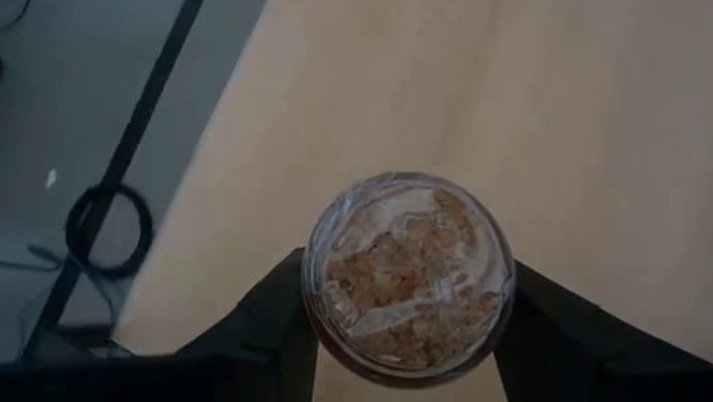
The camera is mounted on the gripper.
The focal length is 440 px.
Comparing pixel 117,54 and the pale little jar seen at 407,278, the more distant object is pixel 117,54.
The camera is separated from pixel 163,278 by 178 millimeters.
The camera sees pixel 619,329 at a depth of 65 millimeters.
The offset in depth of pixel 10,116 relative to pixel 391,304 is 1439 millimeters.
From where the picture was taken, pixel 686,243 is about 132 millimeters away.
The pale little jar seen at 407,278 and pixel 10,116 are 1890 millimeters apart.
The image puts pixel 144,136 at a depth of 1348 millimeters.
